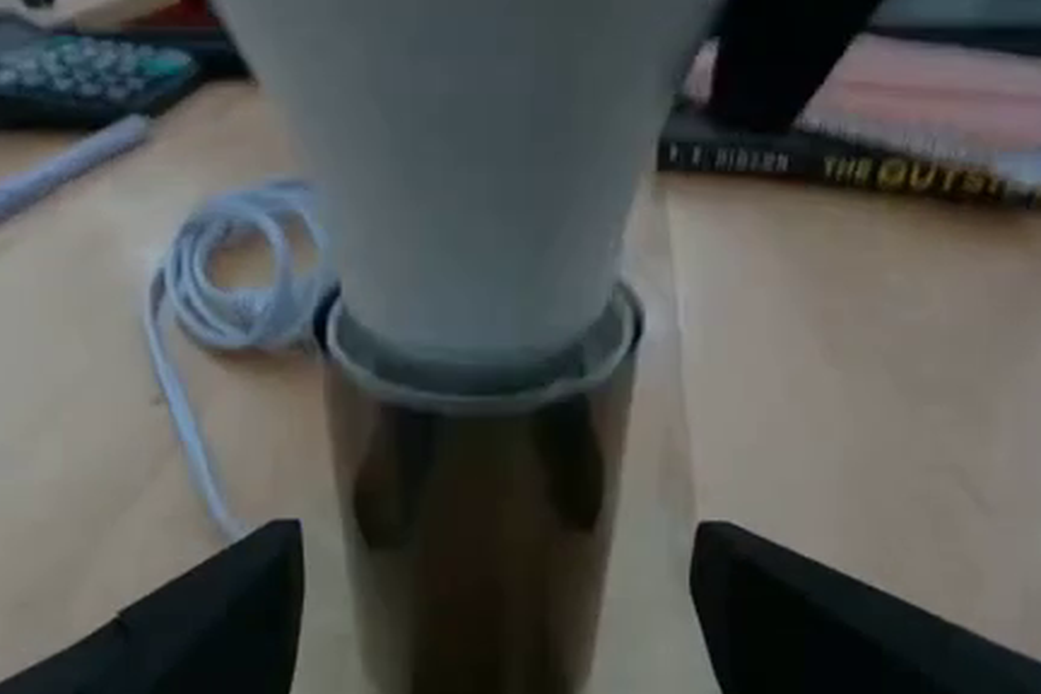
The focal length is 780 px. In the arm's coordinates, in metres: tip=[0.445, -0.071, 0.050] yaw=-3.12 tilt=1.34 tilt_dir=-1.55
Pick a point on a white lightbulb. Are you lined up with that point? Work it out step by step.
White lightbulb: at (471, 90)
Going straight down, the gripper lands at: (494, 606)
Error right in the image ≈ -0.006 m
Error up in the image ≈ -0.016 m, ignoring height (the point only appears above the landing spot because of the viewpoint)
Image right, in the arm's axes = (cos(yaw), sin(yaw)) = (cos(-3.12), sin(-3.12)) = (-1.000, -0.022)
Image up, in the arm's axes = (-sin(yaw), cos(yaw)) = (0.022, -1.000)
Move = error right * image right + error up * image up = -0.006 * (-1.000, -0.022) + (-0.016) * (0.022, -1.000) = (0.006, 0.016) m
Target = tip + move = (0.445, -0.071) + (0.006, 0.016) = (0.451, -0.055) m
Length of the move = sqrt(0.006^2 + 0.016^2) = 0.017 m
Lined up (within 0.02 m)? 0.017 < 0.02, so yes
